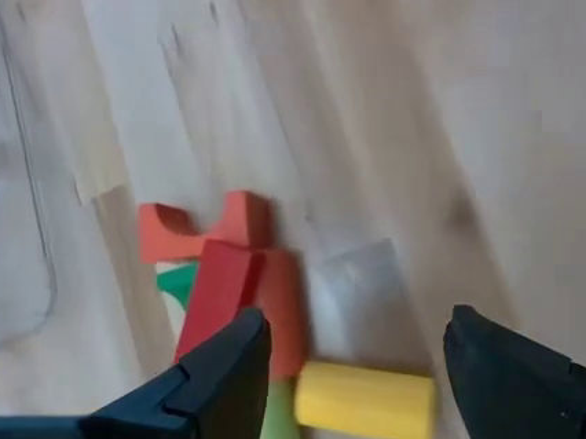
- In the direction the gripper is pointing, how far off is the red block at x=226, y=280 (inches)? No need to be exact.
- 3 inches
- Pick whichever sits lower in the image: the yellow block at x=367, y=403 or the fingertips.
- The yellow block at x=367, y=403
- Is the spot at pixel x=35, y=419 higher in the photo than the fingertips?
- No
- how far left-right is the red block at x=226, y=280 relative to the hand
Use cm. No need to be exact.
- Left by 5 centimetres
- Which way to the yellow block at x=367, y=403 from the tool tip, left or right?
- Right
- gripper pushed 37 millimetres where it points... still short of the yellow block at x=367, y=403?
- Yes
